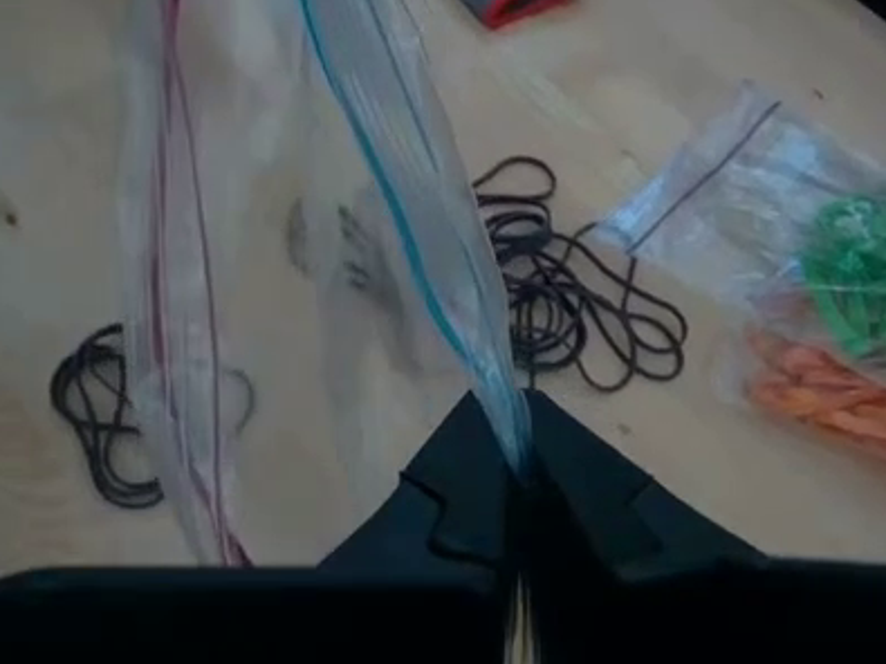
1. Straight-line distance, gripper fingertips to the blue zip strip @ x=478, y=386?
The straight-line distance between the gripper tips and the blue zip strip @ x=478, y=386 is 1.2 cm.
